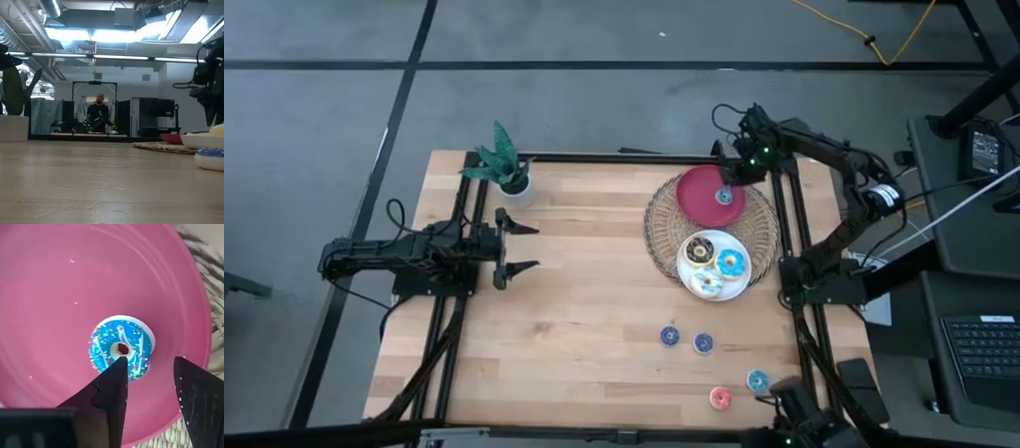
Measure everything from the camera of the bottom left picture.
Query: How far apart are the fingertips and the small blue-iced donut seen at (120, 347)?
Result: 4.2 cm.
